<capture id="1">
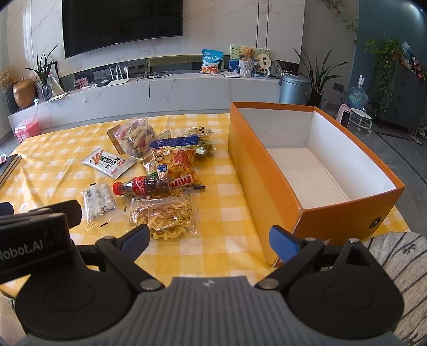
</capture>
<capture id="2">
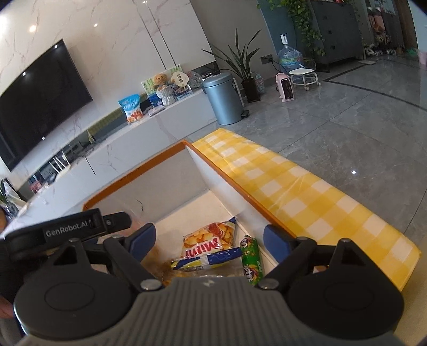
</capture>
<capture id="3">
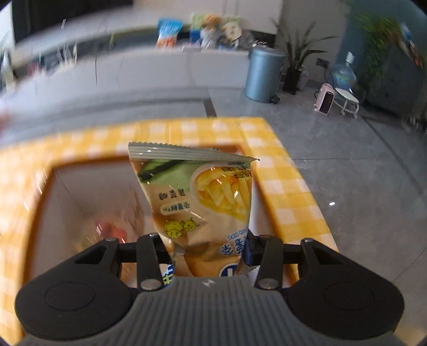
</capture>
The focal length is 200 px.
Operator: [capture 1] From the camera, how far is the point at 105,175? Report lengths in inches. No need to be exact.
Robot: 15 inches
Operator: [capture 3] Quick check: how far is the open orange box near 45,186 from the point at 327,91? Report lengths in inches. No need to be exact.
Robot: 65 inches
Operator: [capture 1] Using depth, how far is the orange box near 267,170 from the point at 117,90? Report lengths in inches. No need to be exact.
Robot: 69 inches
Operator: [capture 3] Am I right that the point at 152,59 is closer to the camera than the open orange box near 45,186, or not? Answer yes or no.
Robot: No
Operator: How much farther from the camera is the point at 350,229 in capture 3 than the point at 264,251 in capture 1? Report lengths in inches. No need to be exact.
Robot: 19 inches
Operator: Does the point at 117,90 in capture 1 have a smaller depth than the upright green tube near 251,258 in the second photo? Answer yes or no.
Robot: No
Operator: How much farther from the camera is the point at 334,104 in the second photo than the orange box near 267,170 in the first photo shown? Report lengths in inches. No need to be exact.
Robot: 40 inches
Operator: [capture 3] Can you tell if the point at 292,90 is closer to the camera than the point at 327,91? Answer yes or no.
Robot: No
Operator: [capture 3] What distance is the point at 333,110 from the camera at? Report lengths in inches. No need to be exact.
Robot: 58 inches
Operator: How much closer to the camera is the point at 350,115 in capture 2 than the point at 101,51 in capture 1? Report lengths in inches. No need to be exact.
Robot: 14 inches
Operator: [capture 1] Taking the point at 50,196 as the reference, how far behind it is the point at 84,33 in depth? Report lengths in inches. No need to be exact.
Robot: 35 inches
